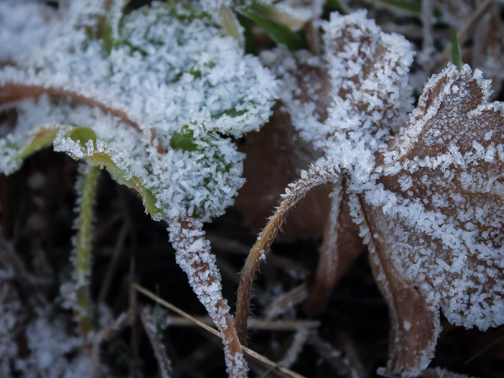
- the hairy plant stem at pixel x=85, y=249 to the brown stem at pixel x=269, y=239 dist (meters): 0.033
